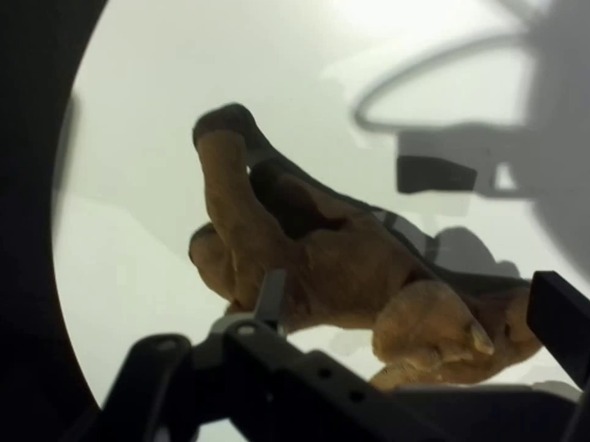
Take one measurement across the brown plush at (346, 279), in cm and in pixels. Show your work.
Actual size ≈ 18.3 cm
Endpoints: (204, 190), (496, 373)
Size in pixels = sqrt((496 - 204)^2 + (373 - 190)^2) = 345 px
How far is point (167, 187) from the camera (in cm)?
31.7
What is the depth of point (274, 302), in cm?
13.0
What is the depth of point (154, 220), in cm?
33.8
